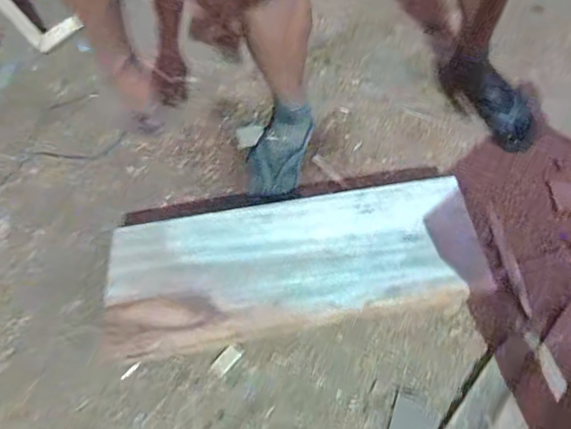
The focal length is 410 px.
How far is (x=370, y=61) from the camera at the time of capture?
1.031 meters

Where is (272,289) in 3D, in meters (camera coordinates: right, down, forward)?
(-0.022, 0.129, 0.731)

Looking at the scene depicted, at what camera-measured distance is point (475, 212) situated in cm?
80.6

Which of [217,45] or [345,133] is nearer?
[345,133]

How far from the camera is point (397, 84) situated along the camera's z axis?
0.988 m

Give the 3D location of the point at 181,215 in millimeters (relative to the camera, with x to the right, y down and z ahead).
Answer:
(-209, -1, 844)

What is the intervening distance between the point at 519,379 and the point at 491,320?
0.318 ft

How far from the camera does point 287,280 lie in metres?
0.730

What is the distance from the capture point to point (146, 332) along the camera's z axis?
27.38 inches

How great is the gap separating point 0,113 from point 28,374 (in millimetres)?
646

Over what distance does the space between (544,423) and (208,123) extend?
2.843 ft

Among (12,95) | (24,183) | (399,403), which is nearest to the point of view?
(399,403)

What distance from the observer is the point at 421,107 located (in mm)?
938

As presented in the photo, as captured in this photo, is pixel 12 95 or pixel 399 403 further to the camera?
pixel 12 95

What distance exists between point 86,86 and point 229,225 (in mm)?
615

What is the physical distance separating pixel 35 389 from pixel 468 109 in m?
1.034

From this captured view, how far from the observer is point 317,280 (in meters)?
0.727

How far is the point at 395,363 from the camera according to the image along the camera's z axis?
709 mm

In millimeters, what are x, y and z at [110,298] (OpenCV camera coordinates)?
(-292, 139, 713)

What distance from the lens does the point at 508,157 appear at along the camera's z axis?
851 millimetres

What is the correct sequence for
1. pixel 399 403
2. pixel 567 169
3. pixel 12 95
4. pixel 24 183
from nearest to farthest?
pixel 399 403
pixel 567 169
pixel 24 183
pixel 12 95

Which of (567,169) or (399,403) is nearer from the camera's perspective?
(399,403)

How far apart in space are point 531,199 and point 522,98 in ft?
0.807
